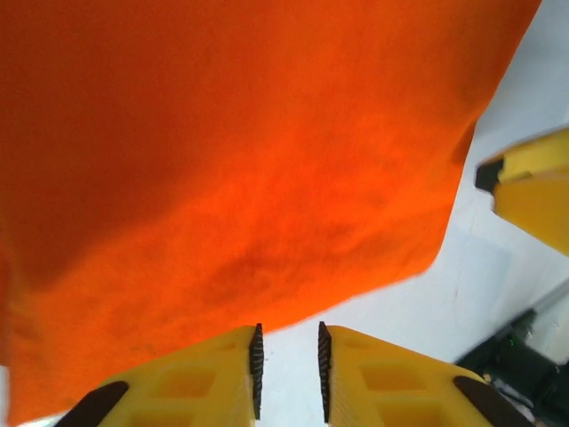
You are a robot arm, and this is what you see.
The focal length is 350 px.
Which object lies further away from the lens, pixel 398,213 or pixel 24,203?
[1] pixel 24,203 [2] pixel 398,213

[2] pixel 398,213

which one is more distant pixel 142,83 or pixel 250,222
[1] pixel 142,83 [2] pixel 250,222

[2] pixel 250,222

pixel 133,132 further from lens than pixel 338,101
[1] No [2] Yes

[1] No

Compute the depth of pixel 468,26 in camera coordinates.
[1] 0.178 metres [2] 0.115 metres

[1] 0.178 metres

